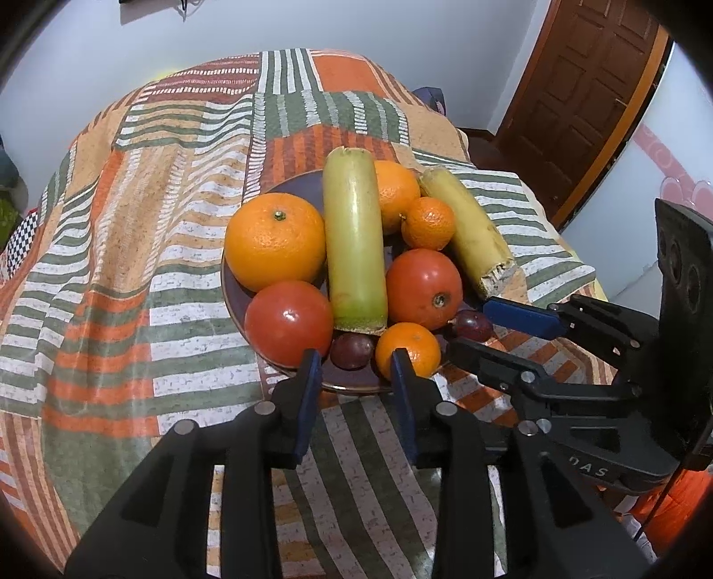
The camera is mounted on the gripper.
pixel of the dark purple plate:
column 231, row 302
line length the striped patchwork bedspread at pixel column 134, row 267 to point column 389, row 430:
9.2 in.
